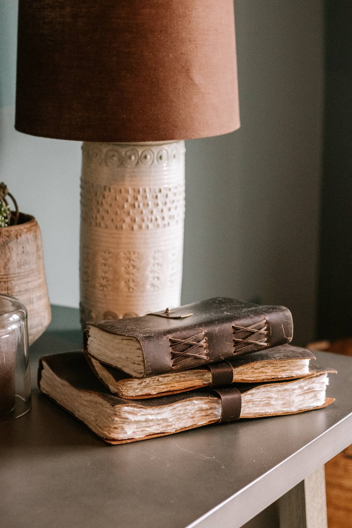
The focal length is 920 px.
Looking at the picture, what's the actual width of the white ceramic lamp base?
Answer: 0.135 metres
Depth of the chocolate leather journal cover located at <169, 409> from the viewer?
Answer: 0.945 metres
